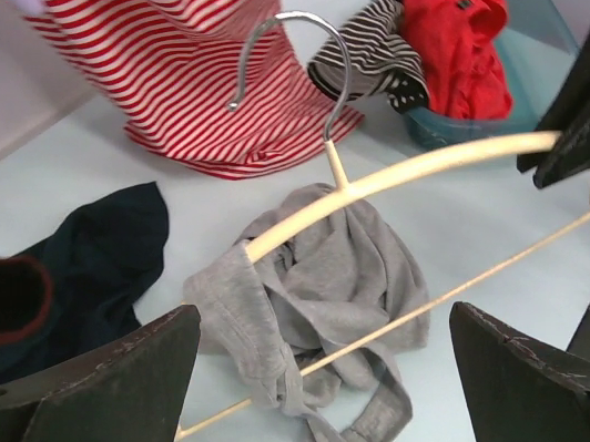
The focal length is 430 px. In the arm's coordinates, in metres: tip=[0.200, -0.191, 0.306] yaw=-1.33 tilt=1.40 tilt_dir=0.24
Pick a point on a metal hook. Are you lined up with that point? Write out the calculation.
Metal hook: pixel (234, 100)
Going straight down, the gripper lands at: (329, 436)
Offset right in the picture: about -0.110 m
Offset up in the picture: about 0.364 m
Picture right, in the arm's axes = (cos(yaw), sin(yaw)) = (cos(-1.33), sin(-1.33)) = (0.238, -0.971)
Picture up, in the arm's axes = (-sin(yaw), cos(yaw)) = (0.971, 0.238)
Move = offset right * picture right + offset up * picture up = -0.110 * (0.238, -0.971) + 0.364 * (0.971, 0.238) = (0.327, 0.193) m
New position = tip + move = (0.200, -0.191) + (0.327, 0.193) = (0.527, 0.002) m
Distance to move = sqrt(0.327^2 + 0.193^2) = 0.380 m
Lined up (within 0.02 m)? 0.380 >= 0.02, so no
